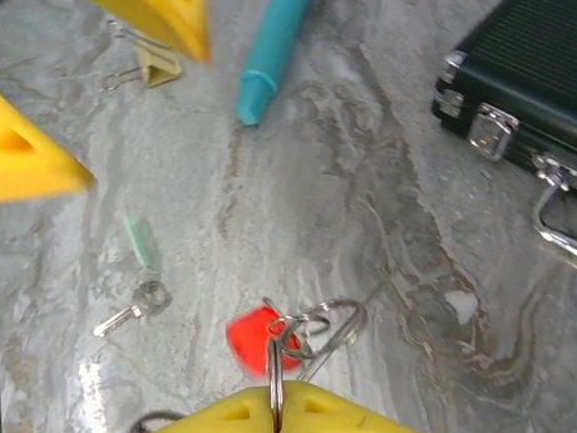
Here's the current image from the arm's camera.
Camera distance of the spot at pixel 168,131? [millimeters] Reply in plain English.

The spot at pixel 168,131 is at a depth of 406 millimeters.

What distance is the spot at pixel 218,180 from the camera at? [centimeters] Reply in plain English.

Relative to the camera, the spot at pixel 218,180 sits at a depth of 37.4 centimeters.

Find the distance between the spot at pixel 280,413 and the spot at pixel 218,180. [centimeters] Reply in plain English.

Measured in 3D, the distance from the spot at pixel 280,413 to the spot at pixel 218,180 is 30.6 centimeters.

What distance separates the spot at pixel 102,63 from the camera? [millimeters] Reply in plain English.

The camera is separated from the spot at pixel 102,63 by 460 millimeters.

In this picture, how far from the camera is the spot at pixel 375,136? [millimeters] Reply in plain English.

Along the camera's viewing axis, the spot at pixel 375,136 is 384 millimeters out.

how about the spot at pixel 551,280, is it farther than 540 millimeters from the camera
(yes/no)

no

